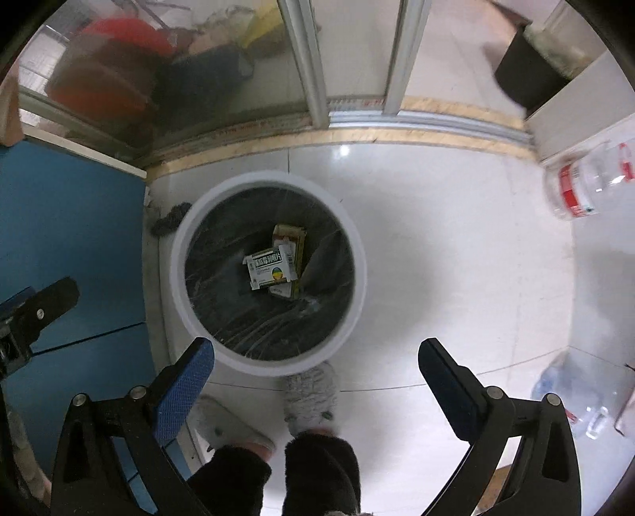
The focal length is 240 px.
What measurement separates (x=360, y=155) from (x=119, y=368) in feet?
2.322

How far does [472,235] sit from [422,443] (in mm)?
573

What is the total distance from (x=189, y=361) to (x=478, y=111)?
2.652 ft

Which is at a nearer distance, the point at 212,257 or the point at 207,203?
the point at 207,203

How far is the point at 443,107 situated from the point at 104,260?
87.6 centimetres

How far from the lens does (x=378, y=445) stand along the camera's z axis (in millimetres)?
529

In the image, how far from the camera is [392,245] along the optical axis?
20.42 inches

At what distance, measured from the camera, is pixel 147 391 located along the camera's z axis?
0.064 m

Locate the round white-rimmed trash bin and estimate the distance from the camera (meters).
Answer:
[359,254], 0.264 meters

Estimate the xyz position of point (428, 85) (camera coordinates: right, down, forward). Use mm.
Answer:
(318, -511, 493)

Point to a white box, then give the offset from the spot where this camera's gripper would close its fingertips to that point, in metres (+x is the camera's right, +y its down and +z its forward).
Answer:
(271, 268), offset (-0.076, -0.038, 0.298)

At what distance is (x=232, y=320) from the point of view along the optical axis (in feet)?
1.159

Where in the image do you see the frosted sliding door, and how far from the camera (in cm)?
(222, 72), 31.2 cm

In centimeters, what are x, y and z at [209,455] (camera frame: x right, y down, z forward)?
(-34.2, 60.8, 58.0)

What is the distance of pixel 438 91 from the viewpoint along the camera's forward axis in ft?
1.608

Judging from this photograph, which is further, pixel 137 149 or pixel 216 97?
pixel 137 149

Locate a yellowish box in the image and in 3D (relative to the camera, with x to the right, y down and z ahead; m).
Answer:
[290,235], at (-0.042, -0.058, 0.428)

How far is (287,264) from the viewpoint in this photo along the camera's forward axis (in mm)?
413

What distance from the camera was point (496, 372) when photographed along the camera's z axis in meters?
0.495

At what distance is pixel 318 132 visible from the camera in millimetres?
529
